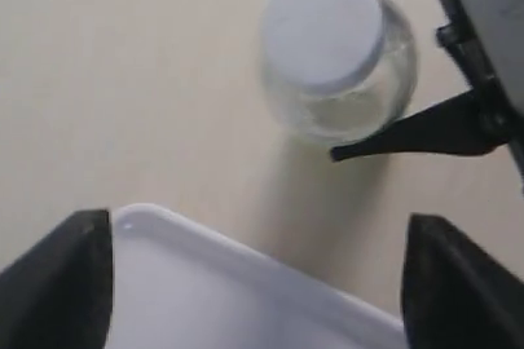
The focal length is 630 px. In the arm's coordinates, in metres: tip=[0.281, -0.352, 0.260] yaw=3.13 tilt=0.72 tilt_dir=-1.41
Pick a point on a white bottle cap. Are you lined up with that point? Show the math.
White bottle cap: at (325, 29)
Going straight down, the gripper lands at: (330, 303)
Error right in the image ≈ 0.011 m
Error up in the image ≈ 0.073 m
Image right, in the arm's axes = (cos(yaw), sin(yaw)) = (cos(3.13), sin(3.13)) = (-1.000, 0.012)
Image up, in the arm's axes = (-sin(yaw), cos(yaw)) = (-0.012, -1.000)
Move = error right * image right + error up * image up = 0.011 * (-1.000, 0.012) + 0.073 * (-0.012, -1.000) = (-0.012, -0.073) m
Goal = tip + move = (0.281, -0.352) + (-0.012, -0.073) = (0.269, -0.425) m
Length of the move = sqrt((-0.012)^2 + (-0.073)^2) = 0.074 m
Lined up (within 0.02 m)? 0.074 >= 0.02, so no
